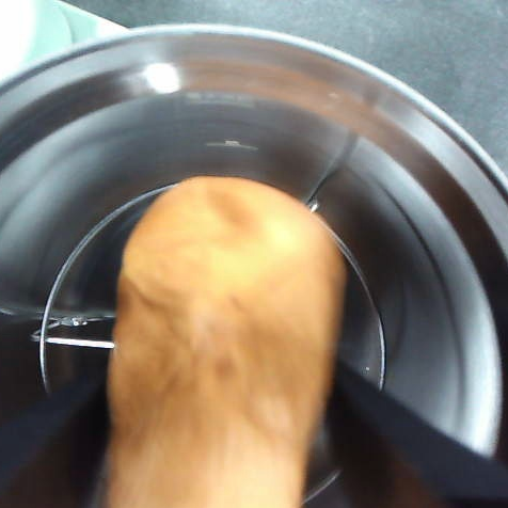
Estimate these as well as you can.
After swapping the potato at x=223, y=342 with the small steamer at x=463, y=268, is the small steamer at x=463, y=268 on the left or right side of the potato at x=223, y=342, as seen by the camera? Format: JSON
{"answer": "left"}
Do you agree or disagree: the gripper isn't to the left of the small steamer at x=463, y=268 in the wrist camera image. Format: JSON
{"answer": "disagree"}
